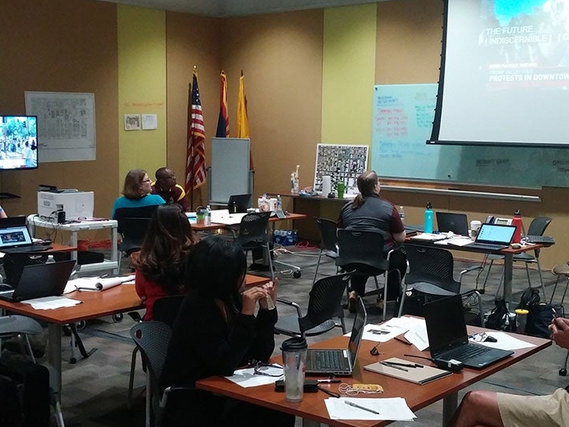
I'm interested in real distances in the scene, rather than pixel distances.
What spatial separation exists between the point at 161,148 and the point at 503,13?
5.01 m

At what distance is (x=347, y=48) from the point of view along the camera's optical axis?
33.8 ft

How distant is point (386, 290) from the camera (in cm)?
654

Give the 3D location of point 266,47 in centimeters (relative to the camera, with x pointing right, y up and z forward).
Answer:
(-27, 242, 1119)

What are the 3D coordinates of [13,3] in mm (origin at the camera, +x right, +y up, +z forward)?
(-3205, 2478, 9057)

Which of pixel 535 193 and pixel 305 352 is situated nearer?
pixel 305 352

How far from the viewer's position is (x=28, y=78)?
30.5 feet

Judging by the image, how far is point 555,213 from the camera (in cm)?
876

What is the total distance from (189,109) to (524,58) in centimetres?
484

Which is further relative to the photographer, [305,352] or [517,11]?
[517,11]

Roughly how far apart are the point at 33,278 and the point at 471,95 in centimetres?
619

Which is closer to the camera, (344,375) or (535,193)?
(344,375)

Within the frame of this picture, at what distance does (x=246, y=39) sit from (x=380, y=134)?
2.76 metres

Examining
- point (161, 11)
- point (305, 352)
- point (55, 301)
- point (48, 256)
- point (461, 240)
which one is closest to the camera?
point (305, 352)

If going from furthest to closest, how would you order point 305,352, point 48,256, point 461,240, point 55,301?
point 461,240, point 48,256, point 55,301, point 305,352

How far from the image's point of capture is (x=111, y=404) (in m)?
4.53

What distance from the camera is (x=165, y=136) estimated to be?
11.1 m

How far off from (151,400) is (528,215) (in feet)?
19.9

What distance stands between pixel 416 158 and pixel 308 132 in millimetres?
1791

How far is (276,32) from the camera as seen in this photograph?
36.3ft

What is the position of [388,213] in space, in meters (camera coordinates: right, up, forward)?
(0.90, 0.00, 6.64)

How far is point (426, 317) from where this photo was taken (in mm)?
3200

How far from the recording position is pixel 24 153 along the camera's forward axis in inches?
349
